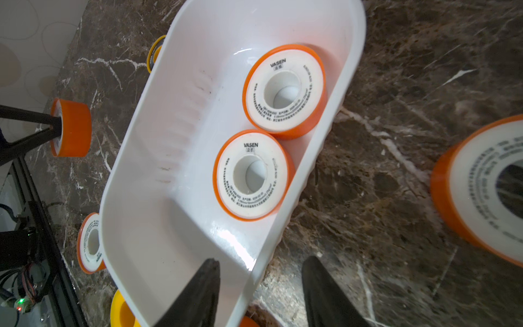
**Would the adjacent orange spool near x=71, y=144 sit on the right once the photo is rotated through 180 degrees?**
Yes.

**Splitting the image with a vertical line between the orange sealing tape spool near x=284, y=97 and the adjacent orange spool near x=71, y=144, is the orange sealing tape spool near x=284, y=97 in the left or right part?**
Right.

**Relative to the plain yellow plastic tape spool near x=124, y=314, is steering to the left a move toward or away from it?**
Toward.

**If I want to set a napkin beside the plain yellow plastic tape spool near x=124, y=314 on the side facing the orange sealing tape spool near x=284, y=97, which side of the plain yellow plastic tape spool near x=124, y=314 is that in the image, left or right?**
Right.

